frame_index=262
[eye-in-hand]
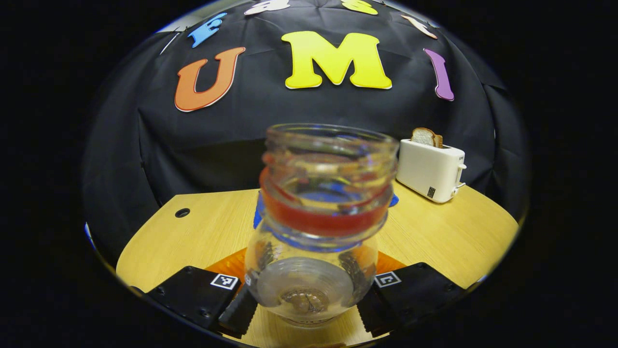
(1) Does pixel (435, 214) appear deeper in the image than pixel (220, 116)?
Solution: no
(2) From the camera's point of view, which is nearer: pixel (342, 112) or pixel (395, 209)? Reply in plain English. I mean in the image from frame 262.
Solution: When pixel (342, 112) and pixel (395, 209) are compared by distance to the camera, the closer is pixel (395, 209).
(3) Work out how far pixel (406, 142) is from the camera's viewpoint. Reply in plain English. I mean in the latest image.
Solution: The distance from the camera to pixel (406, 142) is 15.1 inches.
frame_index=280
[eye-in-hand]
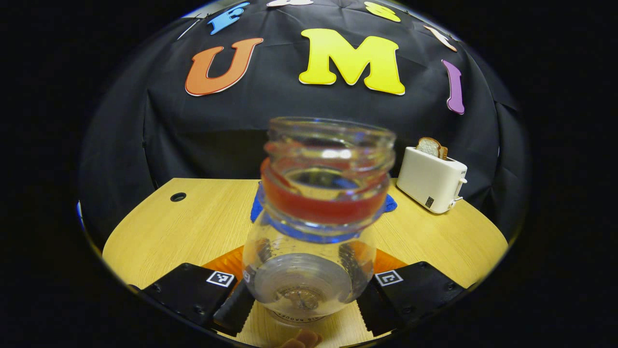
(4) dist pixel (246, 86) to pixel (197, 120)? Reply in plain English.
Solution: The segment joining pixel (246, 86) and pixel (197, 120) has a length of 8.0 inches.
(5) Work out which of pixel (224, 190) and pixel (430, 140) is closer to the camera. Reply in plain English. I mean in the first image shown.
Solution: Weighing pixel (224, 190) against pixel (430, 140) for camera distance, the nearer is pixel (430, 140).
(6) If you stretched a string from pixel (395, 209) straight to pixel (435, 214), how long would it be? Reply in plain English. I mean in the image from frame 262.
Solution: Pixel (395, 209) and pixel (435, 214) are 4.2 inches apart.
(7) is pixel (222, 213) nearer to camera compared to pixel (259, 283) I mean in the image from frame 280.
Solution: no
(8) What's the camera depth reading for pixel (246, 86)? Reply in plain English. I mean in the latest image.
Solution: From where the picture was taken, pixel (246, 86) is about 13.5 inches away.
